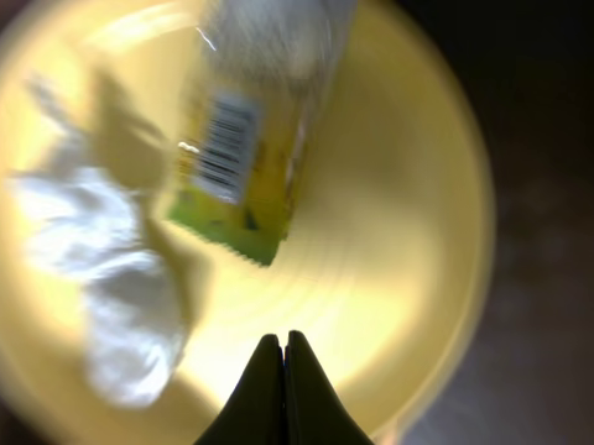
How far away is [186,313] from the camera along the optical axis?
0.518 ft

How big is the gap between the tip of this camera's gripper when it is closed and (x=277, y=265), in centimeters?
6.2

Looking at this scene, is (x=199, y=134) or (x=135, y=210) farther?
(x=135, y=210)

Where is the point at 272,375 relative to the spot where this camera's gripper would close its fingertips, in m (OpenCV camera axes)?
(0.001, -0.007, -0.022)

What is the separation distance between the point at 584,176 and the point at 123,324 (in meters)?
0.176

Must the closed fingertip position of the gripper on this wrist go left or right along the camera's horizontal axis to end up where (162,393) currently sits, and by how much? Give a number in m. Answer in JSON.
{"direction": "left", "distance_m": 0.049}

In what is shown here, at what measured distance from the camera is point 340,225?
0.151 m

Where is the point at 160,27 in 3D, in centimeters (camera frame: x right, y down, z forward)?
(-5.2, -7.3, 14.7)

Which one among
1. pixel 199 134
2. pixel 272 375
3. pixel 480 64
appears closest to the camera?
pixel 272 375

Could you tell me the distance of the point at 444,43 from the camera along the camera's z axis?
14.7 cm

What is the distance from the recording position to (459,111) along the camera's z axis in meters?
0.145

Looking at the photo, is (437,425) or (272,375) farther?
(437,425)

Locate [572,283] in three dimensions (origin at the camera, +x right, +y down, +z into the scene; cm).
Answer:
(9.9, 2.2, 14.9)

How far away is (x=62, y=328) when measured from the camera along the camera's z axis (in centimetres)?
15.8

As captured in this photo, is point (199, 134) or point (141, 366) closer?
point (199, 134)

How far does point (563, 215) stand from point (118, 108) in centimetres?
17.0

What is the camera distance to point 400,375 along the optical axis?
0.464 feet

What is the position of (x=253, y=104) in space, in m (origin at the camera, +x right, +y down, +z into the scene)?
(-0.014, -0.036, 0.123)

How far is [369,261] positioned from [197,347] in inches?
2.98

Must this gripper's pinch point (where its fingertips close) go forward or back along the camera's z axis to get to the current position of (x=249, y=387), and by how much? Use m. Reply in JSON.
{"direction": "back", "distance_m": 0.027}

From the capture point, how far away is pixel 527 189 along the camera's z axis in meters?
0.149

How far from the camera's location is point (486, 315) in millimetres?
152

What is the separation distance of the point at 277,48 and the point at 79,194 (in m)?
0.092

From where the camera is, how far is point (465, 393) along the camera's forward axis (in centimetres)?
15.4

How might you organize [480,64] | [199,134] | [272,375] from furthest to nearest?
[480,64] > [199,134] > [272,375]

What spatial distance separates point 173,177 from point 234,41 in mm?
57

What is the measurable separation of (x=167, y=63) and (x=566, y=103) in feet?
0.477
